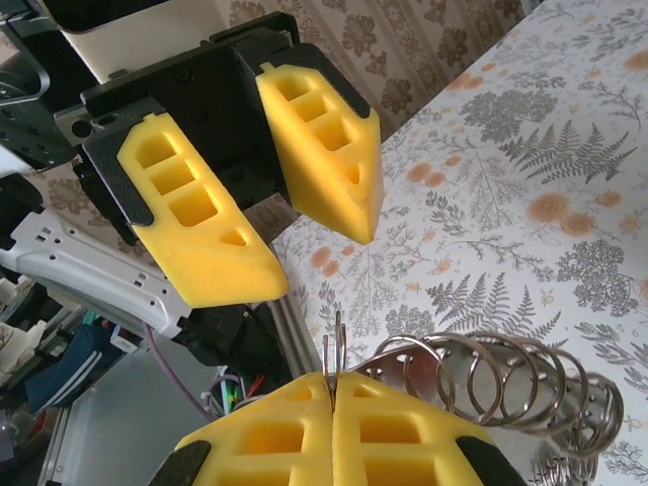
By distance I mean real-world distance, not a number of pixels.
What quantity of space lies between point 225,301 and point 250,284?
1.3 cm

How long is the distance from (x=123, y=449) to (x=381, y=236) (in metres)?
0.550

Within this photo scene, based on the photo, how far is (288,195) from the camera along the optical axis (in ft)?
0.543

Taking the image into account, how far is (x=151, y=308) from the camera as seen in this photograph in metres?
0.442

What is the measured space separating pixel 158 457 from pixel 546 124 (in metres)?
0.721

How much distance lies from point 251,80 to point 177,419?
24.10 inches

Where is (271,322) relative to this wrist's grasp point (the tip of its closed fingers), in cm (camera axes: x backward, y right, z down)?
(-51.5, -8.6, 8.7)

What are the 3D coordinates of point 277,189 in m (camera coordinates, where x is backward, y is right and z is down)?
(-0.178, -0.022, -0.024)

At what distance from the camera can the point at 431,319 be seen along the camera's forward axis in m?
0.442

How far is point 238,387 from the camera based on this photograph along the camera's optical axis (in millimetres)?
569

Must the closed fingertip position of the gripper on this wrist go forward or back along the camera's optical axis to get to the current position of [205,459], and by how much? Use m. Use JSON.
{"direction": "back", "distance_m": 0.035}

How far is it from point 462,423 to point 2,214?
0.469 m

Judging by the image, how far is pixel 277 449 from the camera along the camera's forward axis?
2.83 inches

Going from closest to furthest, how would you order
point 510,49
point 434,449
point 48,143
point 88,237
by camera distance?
1. point 434,449
2. point 48,143
3. point 88,237
4. point 510,49

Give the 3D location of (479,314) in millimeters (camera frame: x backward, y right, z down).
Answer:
(-411, 159, 75)

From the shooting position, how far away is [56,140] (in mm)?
220

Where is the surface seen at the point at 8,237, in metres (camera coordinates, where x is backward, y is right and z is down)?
(-0.388, -0.316, -0.005)

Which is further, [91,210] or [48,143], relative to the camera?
[91,210]

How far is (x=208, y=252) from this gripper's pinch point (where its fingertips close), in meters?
0.046

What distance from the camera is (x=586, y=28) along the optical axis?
580 mm

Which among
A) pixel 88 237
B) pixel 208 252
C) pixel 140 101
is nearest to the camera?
pixel 208 252

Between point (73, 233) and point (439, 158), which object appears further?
point (439, 158)

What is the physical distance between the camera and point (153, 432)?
625 mm

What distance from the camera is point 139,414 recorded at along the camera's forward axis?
68.1 cm

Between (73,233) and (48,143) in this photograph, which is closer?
(48,143)

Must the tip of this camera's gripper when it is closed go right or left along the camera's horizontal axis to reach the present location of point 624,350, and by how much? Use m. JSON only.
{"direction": "right", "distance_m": 0.239}

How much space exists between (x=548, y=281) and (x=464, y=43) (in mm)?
576
